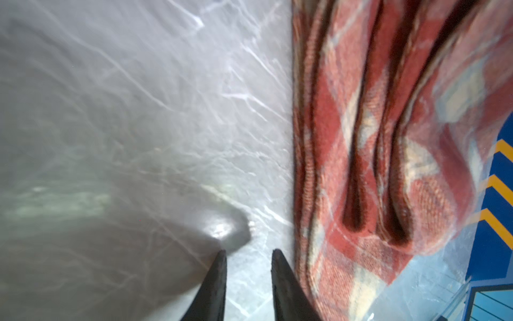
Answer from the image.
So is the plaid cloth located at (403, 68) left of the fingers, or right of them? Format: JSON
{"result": "right"}

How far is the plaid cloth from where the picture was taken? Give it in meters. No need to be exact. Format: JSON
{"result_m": 0.10}

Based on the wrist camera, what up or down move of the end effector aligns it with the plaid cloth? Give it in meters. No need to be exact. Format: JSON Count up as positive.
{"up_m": 0.08}

